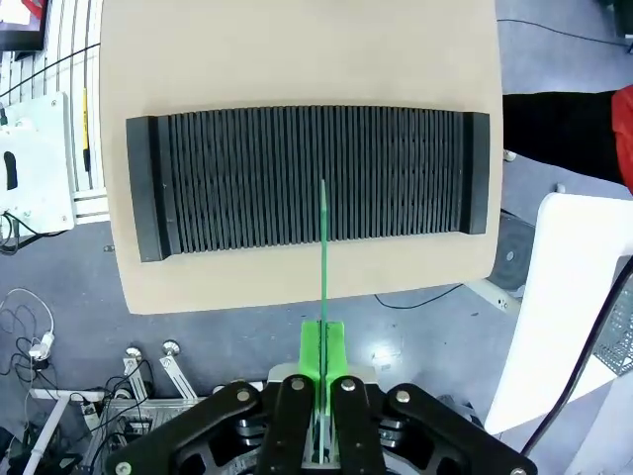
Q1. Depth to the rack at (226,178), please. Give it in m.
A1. Approx. 0.422 metres.

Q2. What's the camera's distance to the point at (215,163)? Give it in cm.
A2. Approx. 41.4 centimetres.

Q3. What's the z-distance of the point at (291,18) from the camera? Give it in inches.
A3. Approx. 15.7 inches.

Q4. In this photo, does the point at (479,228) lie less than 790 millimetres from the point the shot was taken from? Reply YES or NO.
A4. YES.

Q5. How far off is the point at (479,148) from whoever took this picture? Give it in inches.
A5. Approx. 17.9 inches.

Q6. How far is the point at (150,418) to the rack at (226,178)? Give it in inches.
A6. Approx. 55.5 inches.

